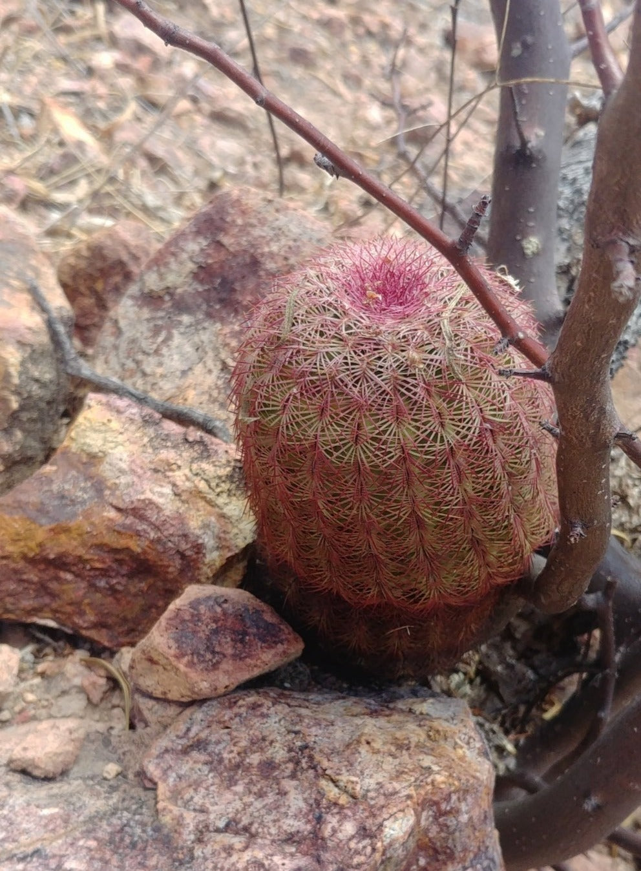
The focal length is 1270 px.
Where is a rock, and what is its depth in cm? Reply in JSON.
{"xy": [204, 298], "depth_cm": 58.1}
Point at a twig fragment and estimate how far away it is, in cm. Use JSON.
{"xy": [114, 384], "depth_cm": 55.2}
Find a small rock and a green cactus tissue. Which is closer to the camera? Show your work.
Small rock: pixel (212, 645), depth ≈ 44.9 cm
Green cactus tissue: pixel (393, 448), depth ≈ 40.0 cm
Compare the depths: 40.0 < 44.9
Closer: green cactus tissue
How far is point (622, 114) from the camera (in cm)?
31.7
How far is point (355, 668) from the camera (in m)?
0.484
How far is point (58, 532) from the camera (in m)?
0.491
